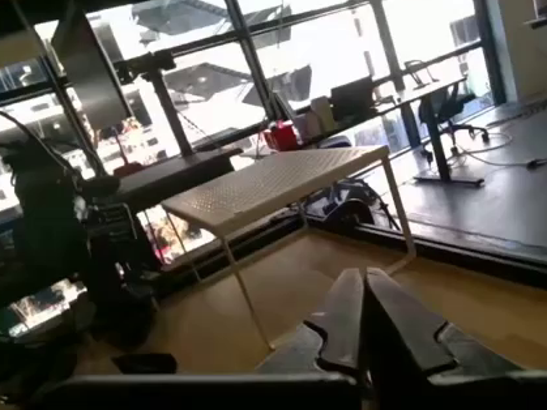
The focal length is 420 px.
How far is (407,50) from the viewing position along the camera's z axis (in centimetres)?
418.7

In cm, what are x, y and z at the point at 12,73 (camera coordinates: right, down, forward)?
(-177.3, -89.8, 315.1)

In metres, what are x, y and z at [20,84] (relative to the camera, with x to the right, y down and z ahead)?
(-1.733, -0.833, 3.168)

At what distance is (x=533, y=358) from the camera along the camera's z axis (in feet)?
1.011

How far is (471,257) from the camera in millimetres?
455

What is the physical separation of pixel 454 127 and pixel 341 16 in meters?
1.530

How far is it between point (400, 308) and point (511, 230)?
2461mm

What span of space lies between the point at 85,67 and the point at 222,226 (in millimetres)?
1111

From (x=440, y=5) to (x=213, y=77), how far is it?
100.05 inches

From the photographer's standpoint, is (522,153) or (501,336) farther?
(522,153)

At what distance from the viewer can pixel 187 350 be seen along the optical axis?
1.772ft

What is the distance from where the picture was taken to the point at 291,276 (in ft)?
2.072

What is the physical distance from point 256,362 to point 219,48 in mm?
3458

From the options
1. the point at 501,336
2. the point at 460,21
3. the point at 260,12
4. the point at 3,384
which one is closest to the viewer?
the point at 501,336

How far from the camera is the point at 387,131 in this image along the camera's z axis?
406.4 centimetres

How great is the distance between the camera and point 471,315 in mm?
386

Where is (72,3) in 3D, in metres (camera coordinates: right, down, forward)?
(-0.521, -0.528, 1.189)

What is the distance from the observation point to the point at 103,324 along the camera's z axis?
693mm

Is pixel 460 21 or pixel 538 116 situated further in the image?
pixel 460 21

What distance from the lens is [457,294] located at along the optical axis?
0.427 meters

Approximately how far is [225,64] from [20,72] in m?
1.439

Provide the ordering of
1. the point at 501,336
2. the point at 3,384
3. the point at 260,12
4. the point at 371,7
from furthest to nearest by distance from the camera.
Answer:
the point at 371,7
the point at 260,12
the point at 3,384
the point at 501,336

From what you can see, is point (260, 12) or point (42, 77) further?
point (260, 12)
